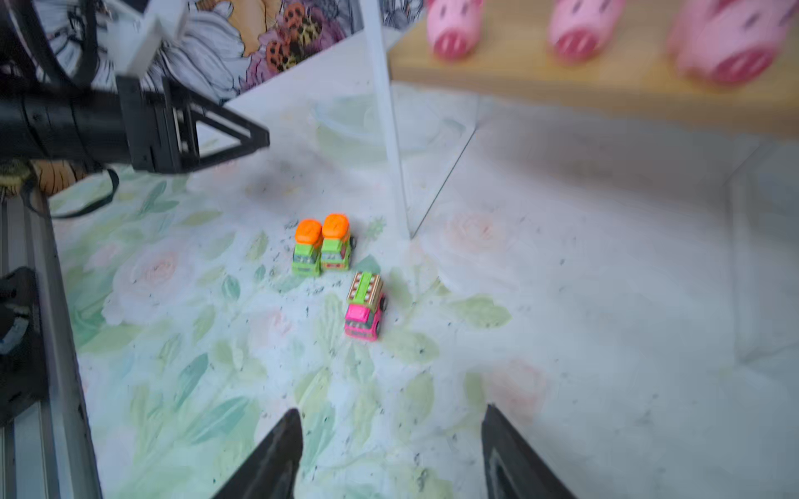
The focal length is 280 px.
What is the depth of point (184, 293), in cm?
30.7
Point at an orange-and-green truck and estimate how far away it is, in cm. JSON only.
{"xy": [306, 264], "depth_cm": 28.3}
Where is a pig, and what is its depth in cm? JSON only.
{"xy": [584, 21], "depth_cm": 13.3}
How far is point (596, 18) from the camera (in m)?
0.132
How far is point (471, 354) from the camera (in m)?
0.234
